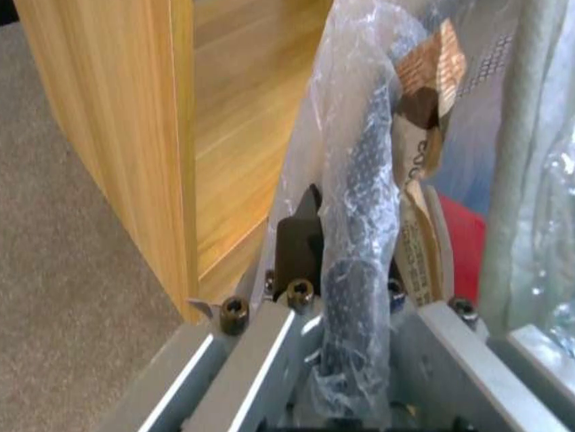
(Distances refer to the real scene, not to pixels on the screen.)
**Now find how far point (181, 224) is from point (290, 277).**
249 millimeters.

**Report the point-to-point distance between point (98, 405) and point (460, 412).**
461 millimeters.

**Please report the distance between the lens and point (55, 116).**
600 millimeters.

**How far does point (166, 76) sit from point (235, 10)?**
523 millimeters.

